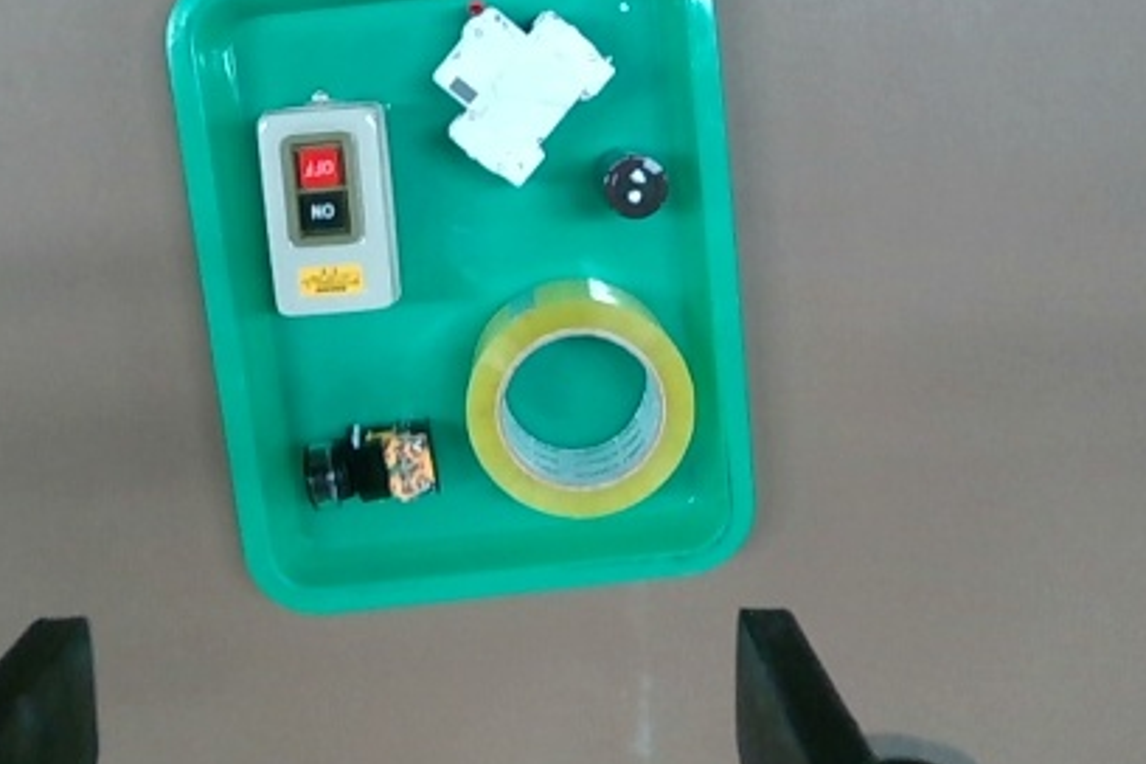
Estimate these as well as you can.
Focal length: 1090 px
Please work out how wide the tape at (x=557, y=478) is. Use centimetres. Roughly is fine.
11 cm
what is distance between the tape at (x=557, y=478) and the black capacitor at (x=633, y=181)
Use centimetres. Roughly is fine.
15 cm
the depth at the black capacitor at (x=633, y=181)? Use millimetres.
511 mm
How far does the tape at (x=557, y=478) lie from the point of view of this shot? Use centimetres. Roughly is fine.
54 cm
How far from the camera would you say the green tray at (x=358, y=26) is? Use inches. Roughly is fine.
22 in
